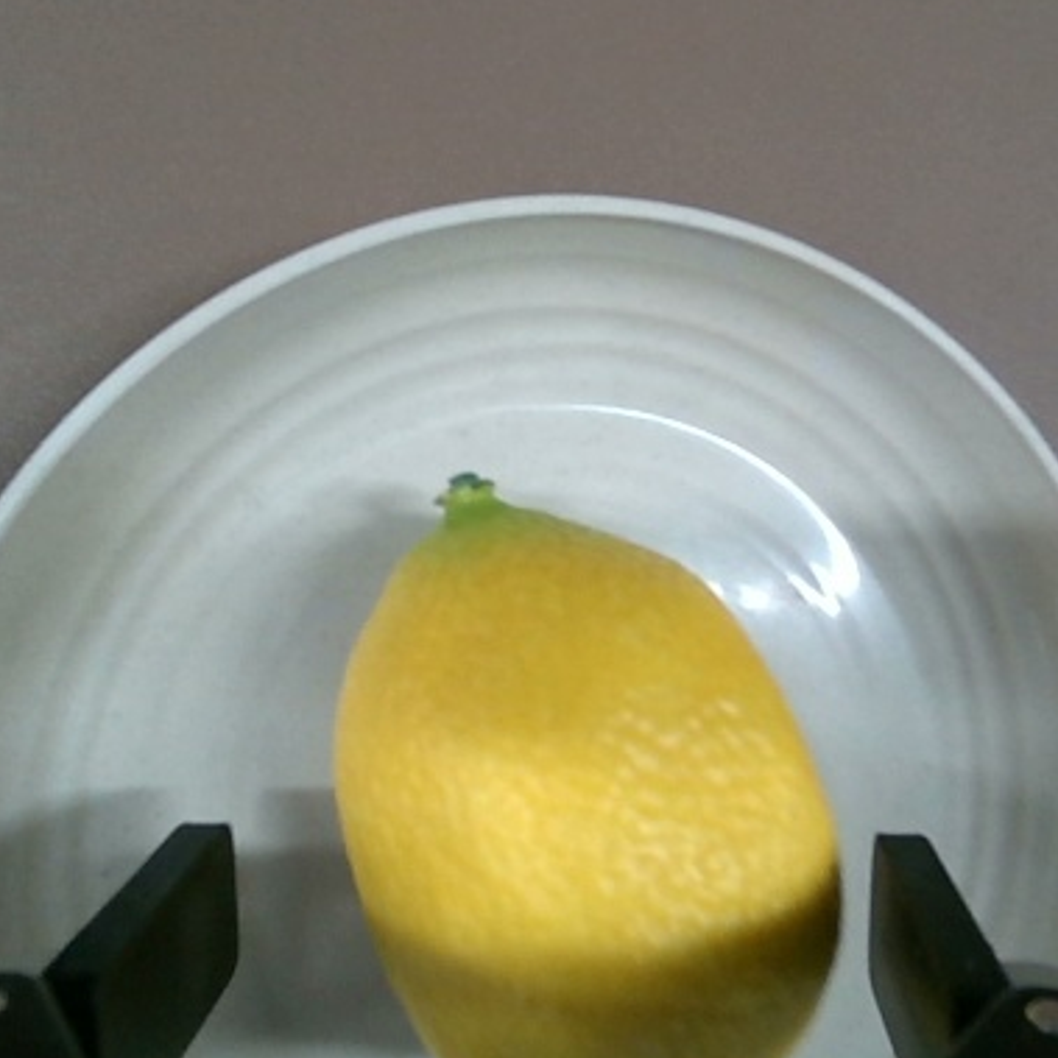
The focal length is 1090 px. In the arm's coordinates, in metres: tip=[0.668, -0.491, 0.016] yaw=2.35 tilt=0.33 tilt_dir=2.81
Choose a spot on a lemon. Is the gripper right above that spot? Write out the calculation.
Lemon: pixel (587, 785)
Going straight down, the gripper lands at: (555, 884)
Gap right in the image ≈ -0.007 m, after correcting for the viewing angle (in raw pixels, the point is right of the landing spot)
Gap up in the image ≈ 0.025 m
Image right, in the arm's axes = (cos(yaw), sin(yaw)) = (cos(2.35), sin(2.35)) = (-0.703, 0.711)
Image up, in the arm's axes = (-sin(yaw), cos(yaw)) = (-0.711, -0.703)
Move = gap right * image right + gap up * image up = -0.007 * (-0.703, 0.711) + 0.025 * (-0.711, -0.703) = (-0.013, -0.023) m
Target = tip + move = (0.668, -0.491) + (-0.013, -0.023) = (0.655, -0.514) m
Distance to move = sqrt((-0.013)^2 + (-0.023)^2) = 0.026 m
Lined up (within 0.02 m)? 0.026 >= 0.02, so no
